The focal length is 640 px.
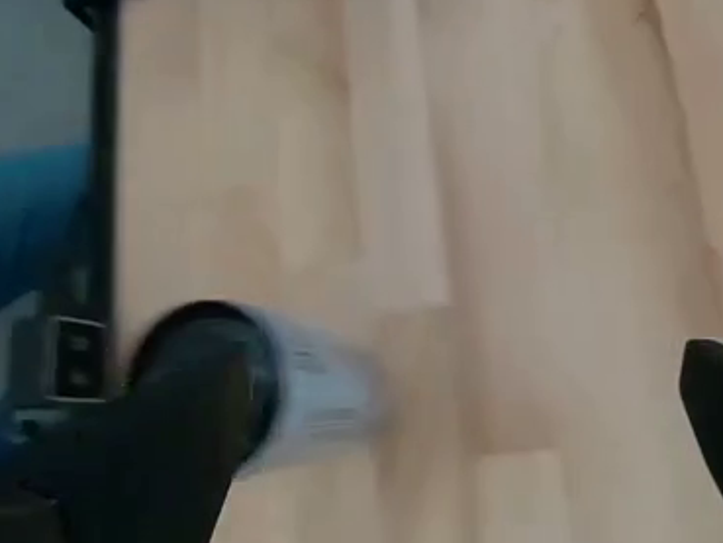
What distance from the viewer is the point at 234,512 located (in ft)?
1.130

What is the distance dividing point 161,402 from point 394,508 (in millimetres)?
267

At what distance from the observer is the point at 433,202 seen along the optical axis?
35.5 cm

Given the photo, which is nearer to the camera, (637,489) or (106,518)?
(106,518)

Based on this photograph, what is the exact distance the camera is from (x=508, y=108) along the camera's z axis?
357mm

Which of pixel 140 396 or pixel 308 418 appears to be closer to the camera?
pixel 140 396

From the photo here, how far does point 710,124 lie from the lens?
0.329m

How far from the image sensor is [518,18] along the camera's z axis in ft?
1.205

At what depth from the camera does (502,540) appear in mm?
311

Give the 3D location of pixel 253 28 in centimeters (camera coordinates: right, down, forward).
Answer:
(-6.7, -15.4, 40.7)

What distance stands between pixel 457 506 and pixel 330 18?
0.961 feet

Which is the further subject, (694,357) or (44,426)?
(44,426)

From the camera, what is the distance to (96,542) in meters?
0.068

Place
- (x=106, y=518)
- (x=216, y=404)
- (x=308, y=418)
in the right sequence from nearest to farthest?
(x=106, y=518) → (x=216, y=404) → (x=308, y=418)

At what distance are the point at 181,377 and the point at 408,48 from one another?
32.8 centimetres

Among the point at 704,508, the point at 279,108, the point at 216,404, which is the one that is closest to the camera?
the point at 216,404

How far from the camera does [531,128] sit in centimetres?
35.1

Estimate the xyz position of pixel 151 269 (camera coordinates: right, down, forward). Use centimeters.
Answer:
(-12.2, -0.1, 38.7)

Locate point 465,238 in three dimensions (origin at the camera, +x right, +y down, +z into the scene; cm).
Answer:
(5.7, -1.8, 34.7)

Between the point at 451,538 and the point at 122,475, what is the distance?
0.278m

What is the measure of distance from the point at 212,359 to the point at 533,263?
263 mm

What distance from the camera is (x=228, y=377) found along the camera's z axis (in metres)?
0.097

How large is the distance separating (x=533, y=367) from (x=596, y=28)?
19.8cm
